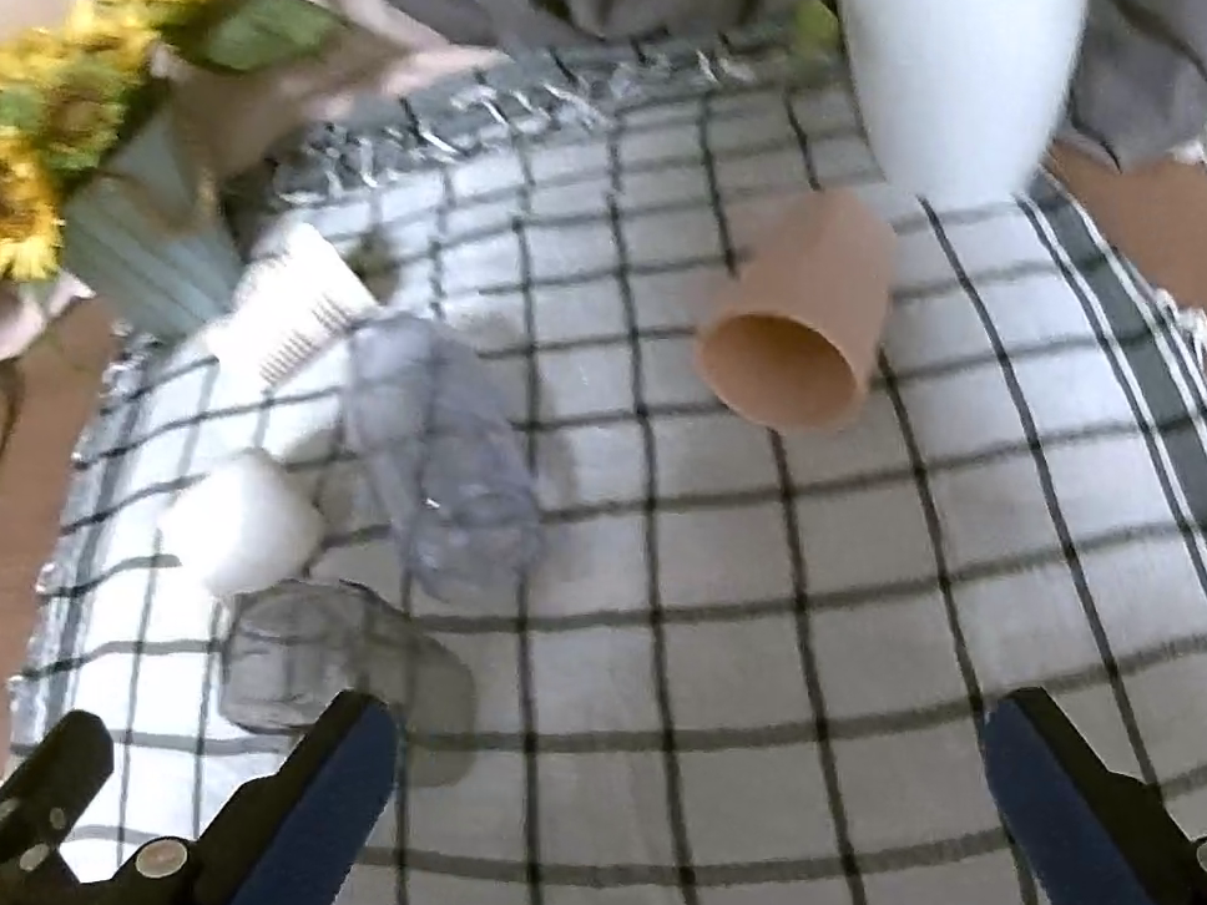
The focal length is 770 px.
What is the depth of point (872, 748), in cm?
26.8
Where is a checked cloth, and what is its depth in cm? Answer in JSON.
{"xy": [716, 870], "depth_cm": 25.3}
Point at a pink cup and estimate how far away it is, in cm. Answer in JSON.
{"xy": [786, 348], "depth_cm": 36.3}
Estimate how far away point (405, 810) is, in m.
0.282
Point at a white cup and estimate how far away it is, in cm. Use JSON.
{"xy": [238, 527], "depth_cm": 30.8}
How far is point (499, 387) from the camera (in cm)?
39.6
